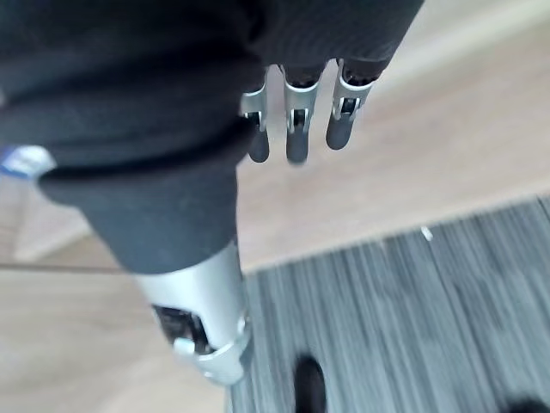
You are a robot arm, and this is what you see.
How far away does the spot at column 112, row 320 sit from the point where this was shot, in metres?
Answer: 0.410 m.
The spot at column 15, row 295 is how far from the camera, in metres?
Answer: 0.317 m.
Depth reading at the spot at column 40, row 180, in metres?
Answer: 0.079 m.
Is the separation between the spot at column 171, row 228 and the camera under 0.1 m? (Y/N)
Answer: Y.
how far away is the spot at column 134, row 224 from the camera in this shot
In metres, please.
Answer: 0.071 m.
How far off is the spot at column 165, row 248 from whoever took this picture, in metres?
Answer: 0.077 m.
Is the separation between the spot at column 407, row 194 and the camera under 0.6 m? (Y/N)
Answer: Y.
